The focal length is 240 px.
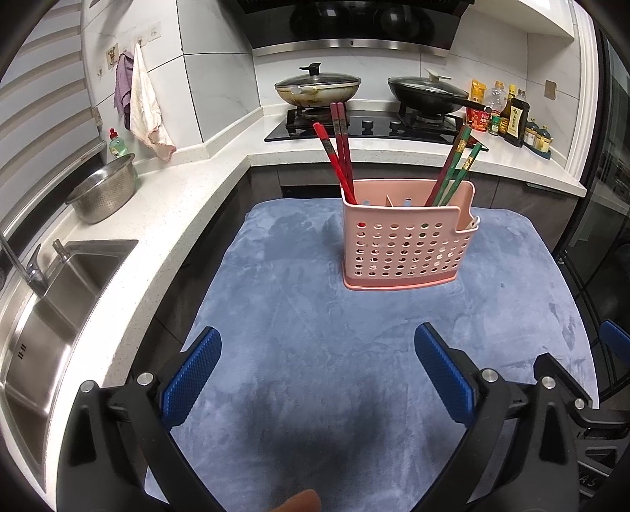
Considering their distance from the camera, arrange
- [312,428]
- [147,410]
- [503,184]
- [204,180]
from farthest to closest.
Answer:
[503,184], [204,180], [312,428], [147,410]

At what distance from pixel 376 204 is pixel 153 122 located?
2.204 ft

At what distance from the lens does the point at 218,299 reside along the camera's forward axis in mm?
360

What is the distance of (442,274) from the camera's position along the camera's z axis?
1.089ft

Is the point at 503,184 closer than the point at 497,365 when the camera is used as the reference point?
No

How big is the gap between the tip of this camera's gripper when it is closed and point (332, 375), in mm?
175

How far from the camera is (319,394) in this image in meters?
0.250

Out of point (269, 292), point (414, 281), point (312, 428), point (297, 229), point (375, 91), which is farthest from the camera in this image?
point (375, 91)

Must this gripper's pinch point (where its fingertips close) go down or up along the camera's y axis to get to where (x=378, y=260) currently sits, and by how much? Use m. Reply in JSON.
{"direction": "up", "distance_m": 0.028}

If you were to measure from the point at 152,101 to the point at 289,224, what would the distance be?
1.951 ft

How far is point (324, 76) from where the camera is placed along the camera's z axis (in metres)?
0.688

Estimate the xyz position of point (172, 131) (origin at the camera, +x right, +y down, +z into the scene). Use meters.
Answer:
(-0.456, -0.395, 0.597)

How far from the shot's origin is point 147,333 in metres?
0.305

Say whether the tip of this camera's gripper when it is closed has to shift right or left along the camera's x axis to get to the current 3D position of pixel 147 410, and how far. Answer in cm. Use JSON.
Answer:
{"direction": "left", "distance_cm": 4.9}

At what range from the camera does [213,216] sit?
49.8 cm

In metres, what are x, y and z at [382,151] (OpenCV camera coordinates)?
(0.183, -0.285, 0.598)

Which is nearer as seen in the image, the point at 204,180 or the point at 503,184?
the point at 204,180

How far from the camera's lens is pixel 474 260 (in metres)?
0.366

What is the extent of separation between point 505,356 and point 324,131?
37.9 centimetres

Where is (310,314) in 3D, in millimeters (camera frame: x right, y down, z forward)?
(-8, 82, 330)

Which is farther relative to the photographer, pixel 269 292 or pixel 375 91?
pixel 375 91

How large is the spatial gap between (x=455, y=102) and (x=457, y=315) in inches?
26.96

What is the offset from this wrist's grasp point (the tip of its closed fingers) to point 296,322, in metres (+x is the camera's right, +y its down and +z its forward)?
(-0.026, 0.056, 0.192)

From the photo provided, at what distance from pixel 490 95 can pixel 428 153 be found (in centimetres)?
78.6

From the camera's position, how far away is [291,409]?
240 millimetres

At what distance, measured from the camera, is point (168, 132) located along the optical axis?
0.598 metres

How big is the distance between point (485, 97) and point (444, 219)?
1167 mm
